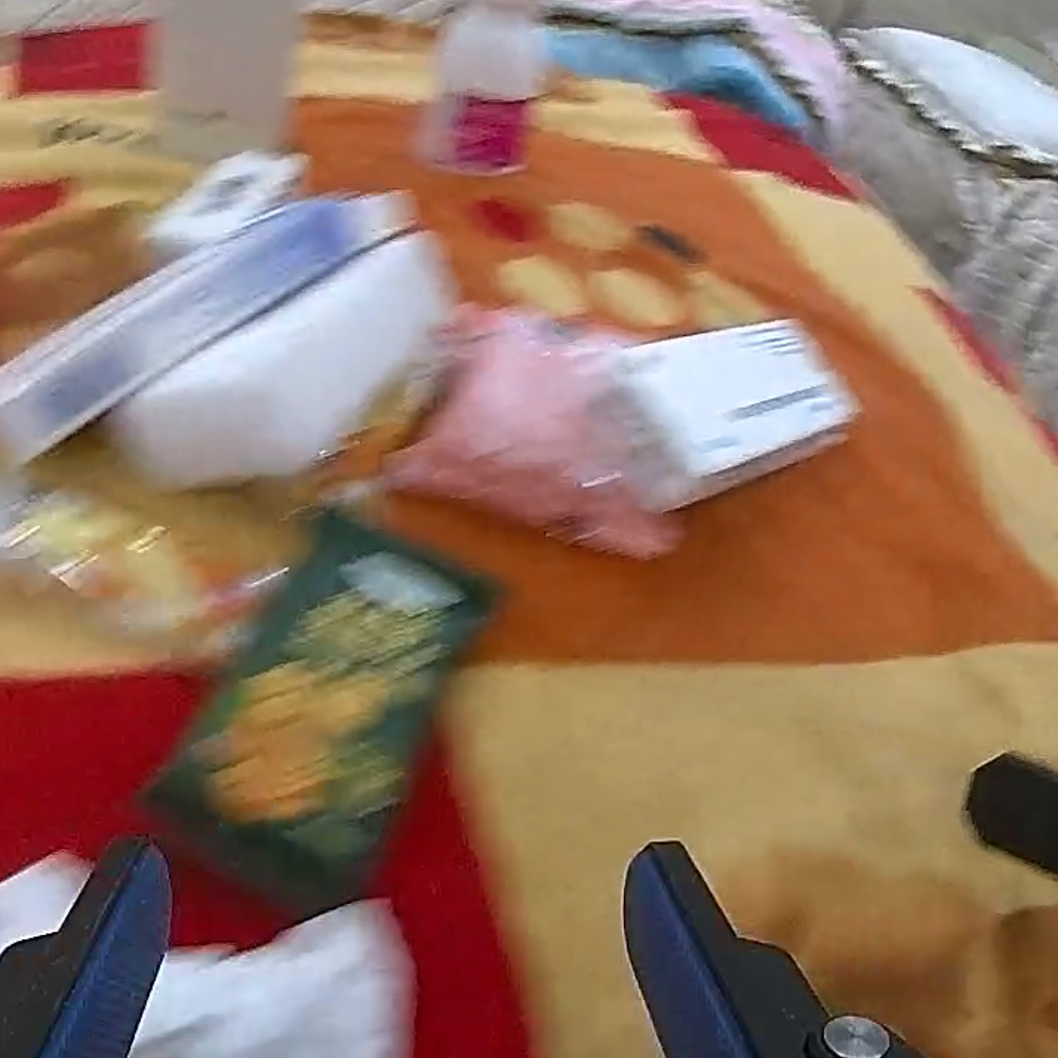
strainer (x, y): not in this picture
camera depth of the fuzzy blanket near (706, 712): 0.230 meters
